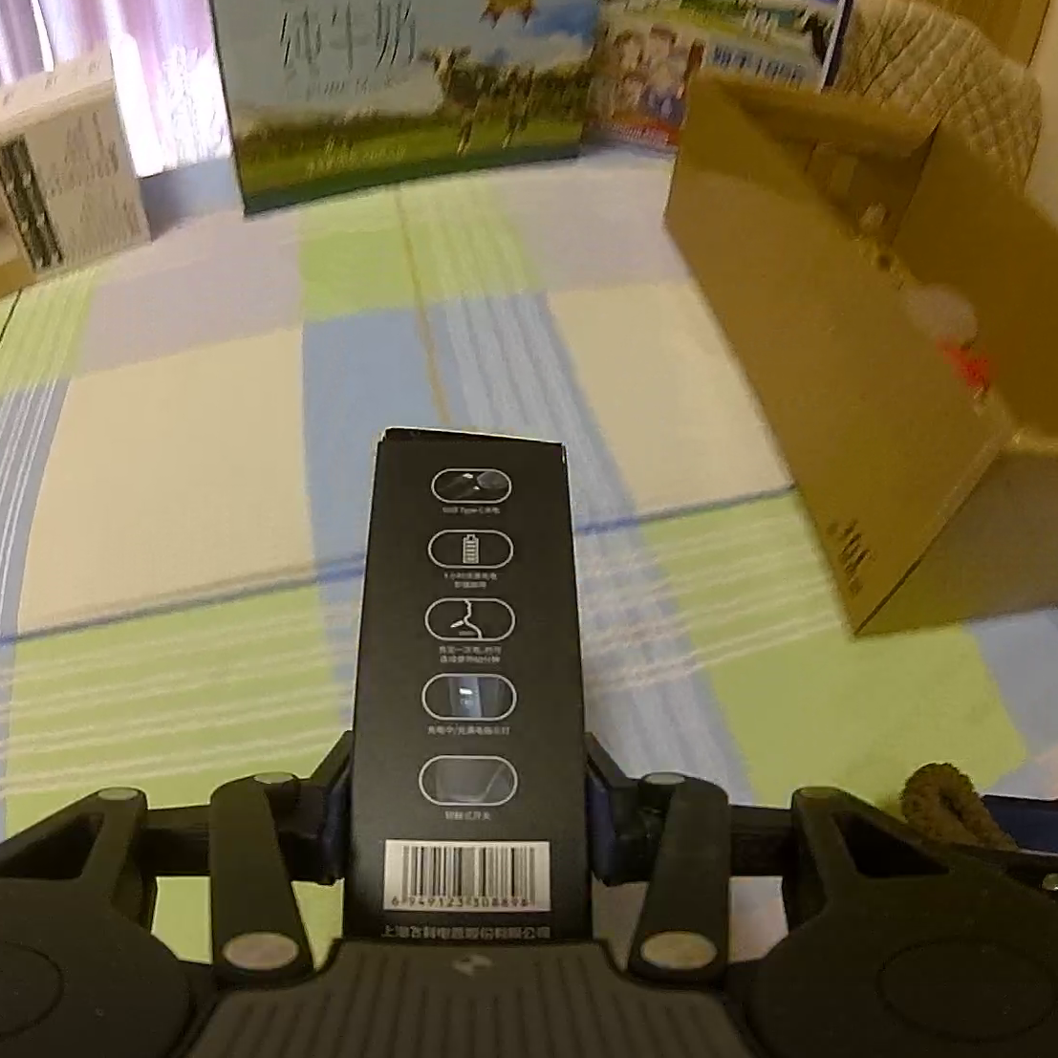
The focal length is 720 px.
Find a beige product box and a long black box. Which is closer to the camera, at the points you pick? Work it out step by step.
Beige product box: pixel (14, 206), depth ≈ 36.3 cm
Long black box: pixel (468, 636), depth ≈ 13.2 cm
Compare the depths: 13.2 < 36.3
Closer to the camera: long black box
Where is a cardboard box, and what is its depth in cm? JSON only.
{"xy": [922, 369], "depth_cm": 21.5}
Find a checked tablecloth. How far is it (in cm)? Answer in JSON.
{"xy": [158, 464], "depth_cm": 33.3}
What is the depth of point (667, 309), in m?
0.409
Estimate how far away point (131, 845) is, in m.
0.079
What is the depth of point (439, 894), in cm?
10.9
